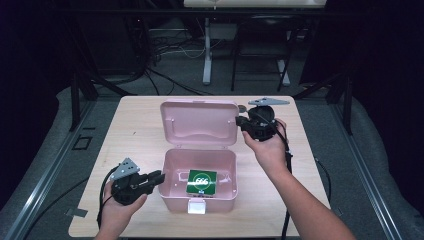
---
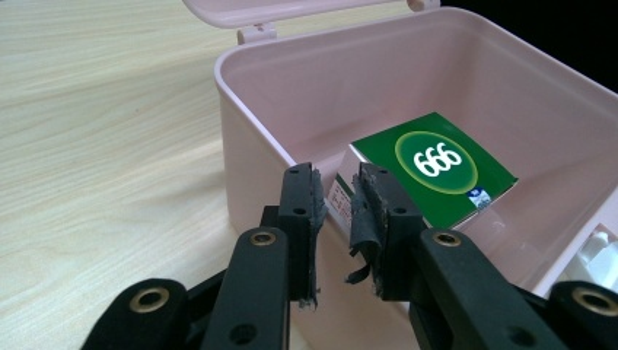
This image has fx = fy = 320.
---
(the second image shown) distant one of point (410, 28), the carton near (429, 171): Point (410, 28).
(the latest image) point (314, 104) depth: 22.0 centimeters.
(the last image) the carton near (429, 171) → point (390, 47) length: 9.9 centimeters.
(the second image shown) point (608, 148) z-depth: 20.8 centimeters.
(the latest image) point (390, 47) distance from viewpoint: 22.9 centimeters.
